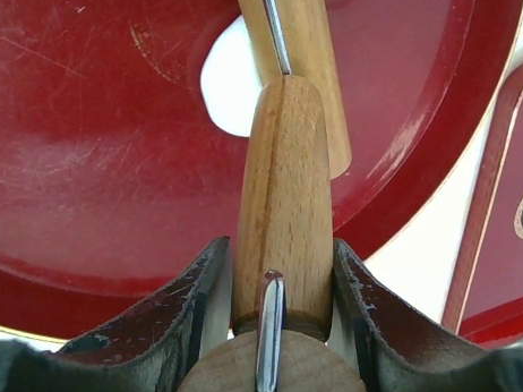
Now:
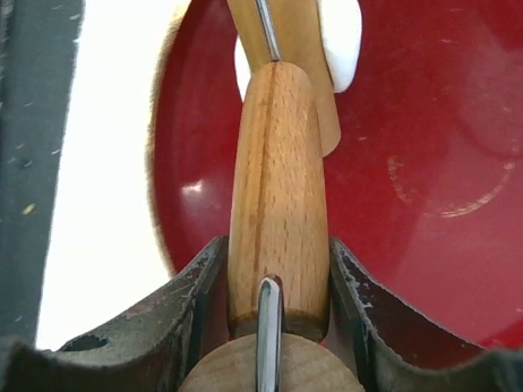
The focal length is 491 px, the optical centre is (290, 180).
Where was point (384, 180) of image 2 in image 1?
[133, 60]
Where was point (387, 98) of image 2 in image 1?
out of view
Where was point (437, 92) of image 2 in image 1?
out of view
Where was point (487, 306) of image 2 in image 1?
hidden
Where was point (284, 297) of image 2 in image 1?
moved
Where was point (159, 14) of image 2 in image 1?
out of view
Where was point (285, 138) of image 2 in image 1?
moved
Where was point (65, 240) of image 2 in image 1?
out of view
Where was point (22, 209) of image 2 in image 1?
out of view
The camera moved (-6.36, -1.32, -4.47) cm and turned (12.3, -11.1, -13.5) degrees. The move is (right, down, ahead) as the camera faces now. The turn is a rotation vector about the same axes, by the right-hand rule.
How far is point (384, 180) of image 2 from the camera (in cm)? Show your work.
Match in image 1: (133, 60)
Lens distortion: small
With the camera's turn undone = (133, 60) rotated by (-12.3, 11.1, 13.5) degrees = (254, 149)
Shift in x = 254 - 384 = -130 px
Pixels from centre = 254 - 290 = -36 px
Depth = (focal length * move right - pixels from centre * move ahead) / shift = (491 * (-6.36) - (-36) * (-4.47)) / (-130) = (-3122.76 - 160.92) / (-130) = -3283.68 / (-130) = 25.3 cm
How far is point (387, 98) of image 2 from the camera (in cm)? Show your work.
Match in image 1: out of view, so can't triangulate
Estimated depth: about 23.7 cm
